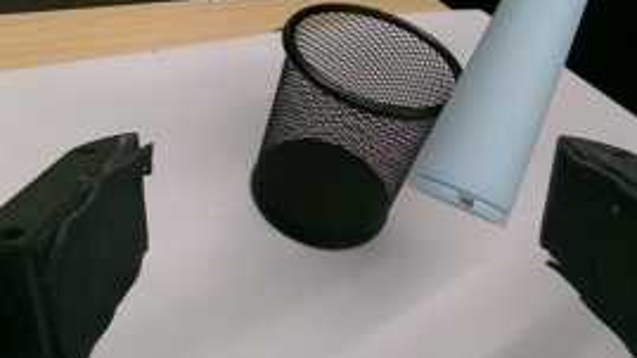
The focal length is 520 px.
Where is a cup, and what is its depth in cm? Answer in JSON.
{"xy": [370, 74], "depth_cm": 29.3}
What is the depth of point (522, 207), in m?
0.348
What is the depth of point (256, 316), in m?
0.239
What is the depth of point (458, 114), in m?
0.149
